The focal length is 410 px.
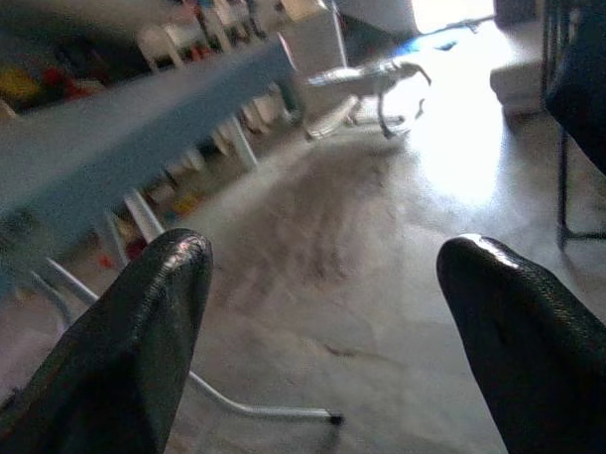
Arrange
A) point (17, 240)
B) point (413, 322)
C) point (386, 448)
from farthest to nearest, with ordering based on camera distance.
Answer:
1. point (413, 322)
2. point (386, 448)
3. point (17, 240)

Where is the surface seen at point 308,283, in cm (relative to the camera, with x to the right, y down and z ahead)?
(1.8, 16.8, 121.1)

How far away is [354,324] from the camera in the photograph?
1.022 metres

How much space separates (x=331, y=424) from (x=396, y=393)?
15.1 centimetres

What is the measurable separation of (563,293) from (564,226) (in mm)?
1073

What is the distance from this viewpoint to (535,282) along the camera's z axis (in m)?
0.071

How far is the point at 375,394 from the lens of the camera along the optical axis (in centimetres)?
86.0

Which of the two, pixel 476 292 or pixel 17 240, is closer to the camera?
pixel 476 292

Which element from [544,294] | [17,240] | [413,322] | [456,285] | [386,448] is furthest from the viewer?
[413,322]

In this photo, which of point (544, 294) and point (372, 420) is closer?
point (544, 294)

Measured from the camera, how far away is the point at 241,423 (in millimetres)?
898

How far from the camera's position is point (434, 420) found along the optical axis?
31.00 inches

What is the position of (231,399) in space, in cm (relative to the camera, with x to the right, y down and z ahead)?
(-17.0, 41.3, 95.6)

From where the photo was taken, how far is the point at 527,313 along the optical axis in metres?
0.068

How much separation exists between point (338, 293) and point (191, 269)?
106.9 centimetres

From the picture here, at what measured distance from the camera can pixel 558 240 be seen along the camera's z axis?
0.991 meters

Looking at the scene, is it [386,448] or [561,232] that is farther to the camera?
[561,232]

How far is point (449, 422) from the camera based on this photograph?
777 mm

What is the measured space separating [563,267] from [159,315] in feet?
3.598

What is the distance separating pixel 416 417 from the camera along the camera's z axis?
80.2 centimetres

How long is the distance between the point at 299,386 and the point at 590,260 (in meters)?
0.746

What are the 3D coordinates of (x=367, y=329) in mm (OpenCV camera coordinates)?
(160, 255, 998)
